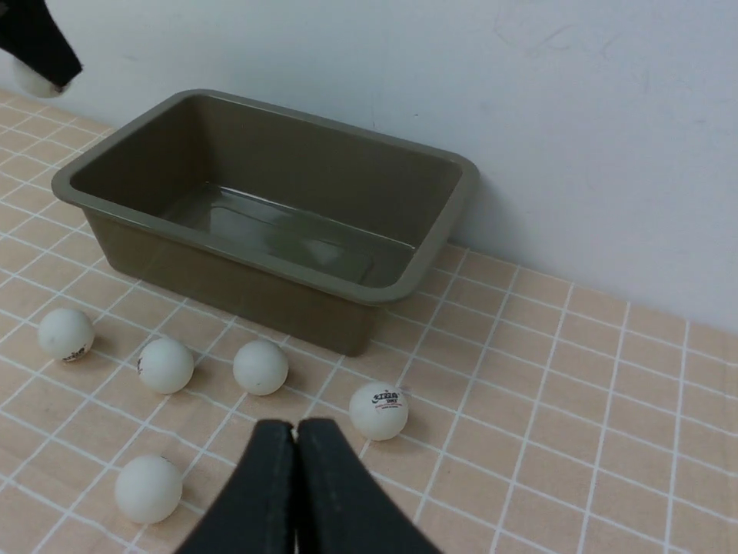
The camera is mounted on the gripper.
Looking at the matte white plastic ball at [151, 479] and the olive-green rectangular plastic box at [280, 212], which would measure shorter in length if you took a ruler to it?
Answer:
the matte white plastic ball
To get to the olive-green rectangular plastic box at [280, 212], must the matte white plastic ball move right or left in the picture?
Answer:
right
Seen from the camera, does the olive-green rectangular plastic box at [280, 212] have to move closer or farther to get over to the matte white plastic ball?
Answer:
closer
